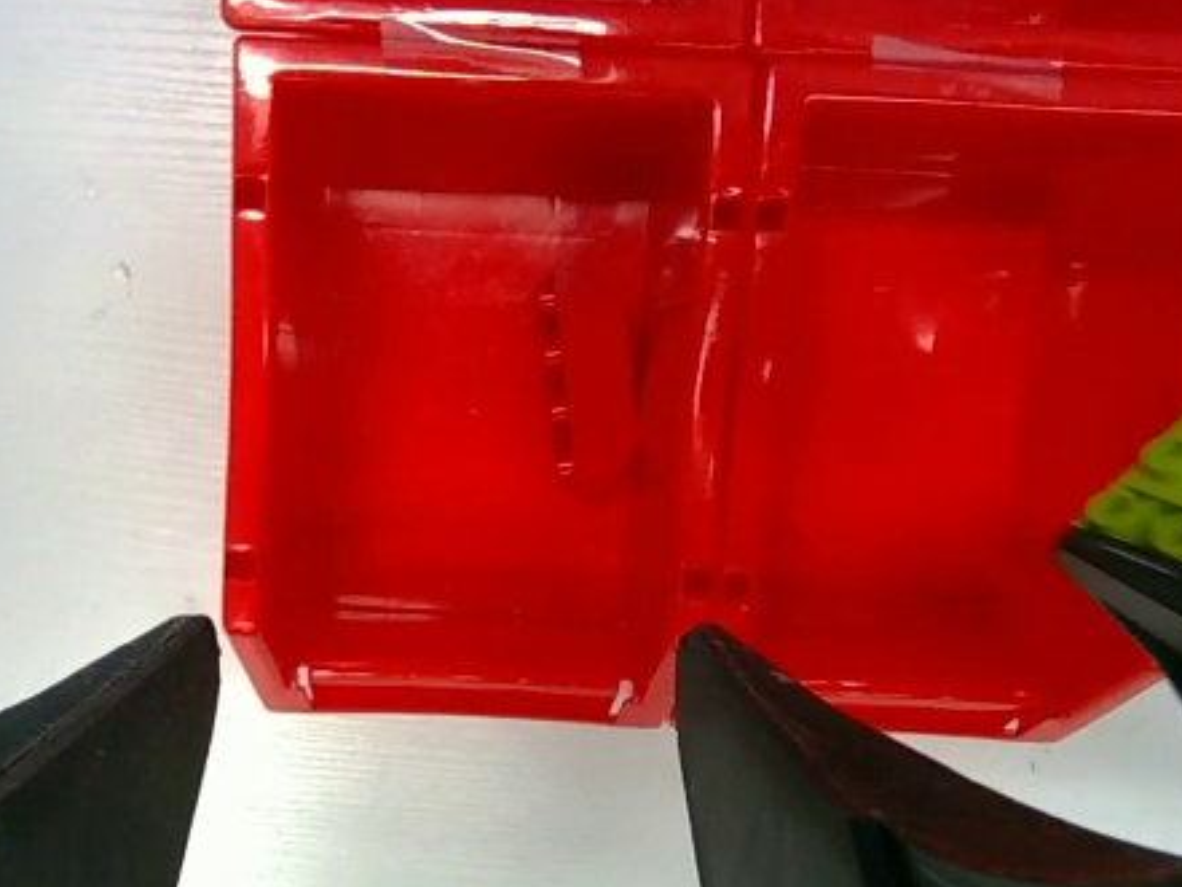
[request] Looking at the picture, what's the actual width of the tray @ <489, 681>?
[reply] Close to 0.116 meters.
